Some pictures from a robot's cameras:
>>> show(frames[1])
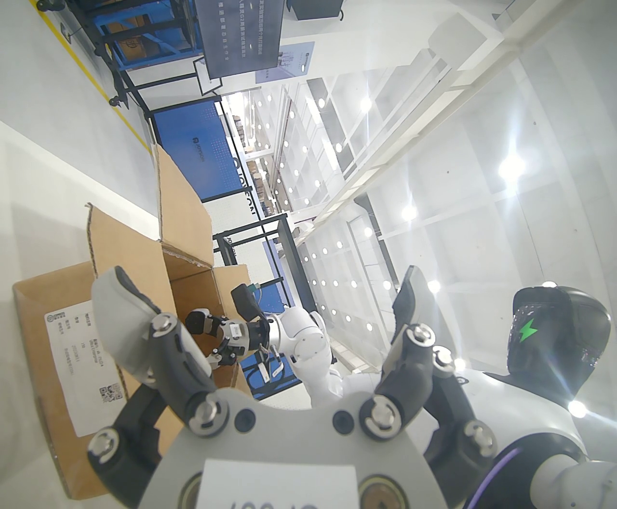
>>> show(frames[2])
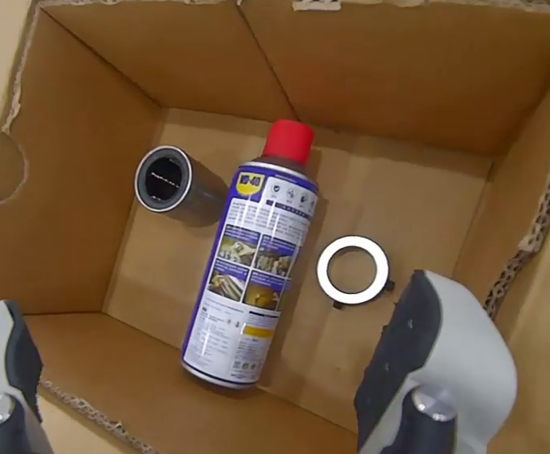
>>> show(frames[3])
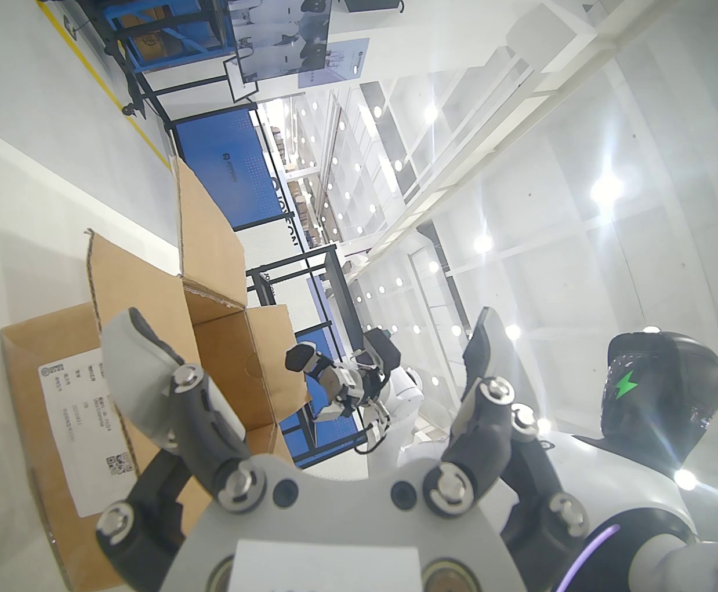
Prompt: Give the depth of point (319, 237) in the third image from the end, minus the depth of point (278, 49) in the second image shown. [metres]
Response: 7.05 m

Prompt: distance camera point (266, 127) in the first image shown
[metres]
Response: 5.84 m

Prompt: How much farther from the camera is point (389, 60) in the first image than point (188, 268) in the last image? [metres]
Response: 3.33 m

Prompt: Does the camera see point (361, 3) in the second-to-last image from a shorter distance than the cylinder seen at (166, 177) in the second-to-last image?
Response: Yes

